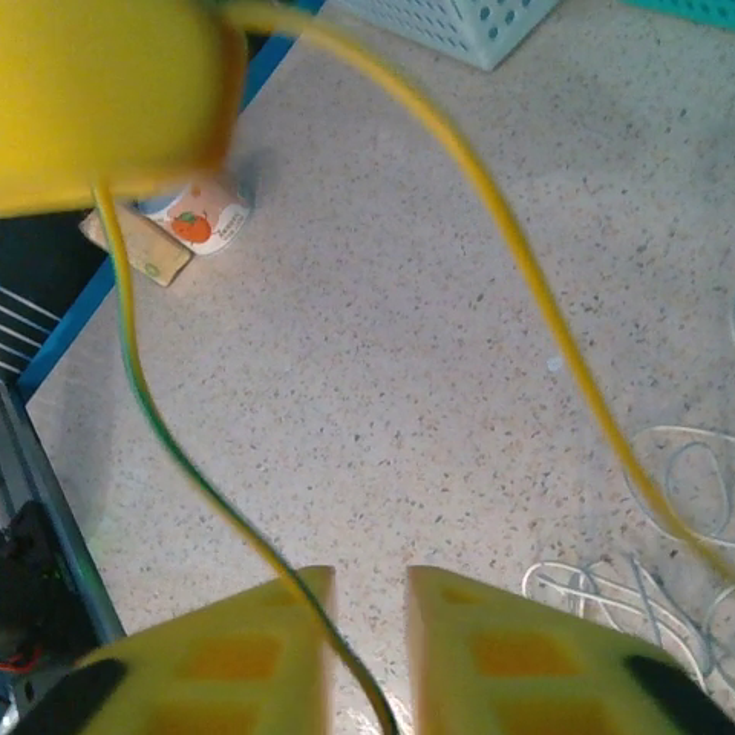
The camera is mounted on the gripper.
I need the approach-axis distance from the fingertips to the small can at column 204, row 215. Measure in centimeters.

42.2 centimeters

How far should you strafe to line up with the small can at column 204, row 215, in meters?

0.131 meters to the left

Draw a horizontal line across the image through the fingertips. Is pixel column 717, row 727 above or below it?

Below

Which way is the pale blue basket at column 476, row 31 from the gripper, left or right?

Right

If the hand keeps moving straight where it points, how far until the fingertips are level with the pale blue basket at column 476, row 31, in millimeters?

375 millimeters

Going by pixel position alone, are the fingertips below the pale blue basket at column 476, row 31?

Yes

